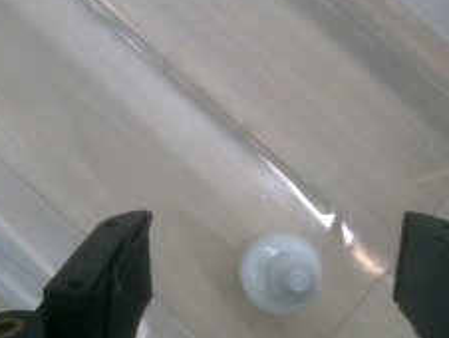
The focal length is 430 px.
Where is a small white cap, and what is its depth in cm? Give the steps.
Location: (279, 265)
Edge pixels: (241, 274), (320, 274)
Span in the image = 320 − 241 = 79 px
Actual span ≈ 4.0 cm
Distance from the camera = focal length × actual span ÷ span in the image = 430 × 4.0 ÷ 79 = 21.8 cm
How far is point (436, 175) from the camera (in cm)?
22.4
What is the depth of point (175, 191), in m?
0.216
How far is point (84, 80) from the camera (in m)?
0.217
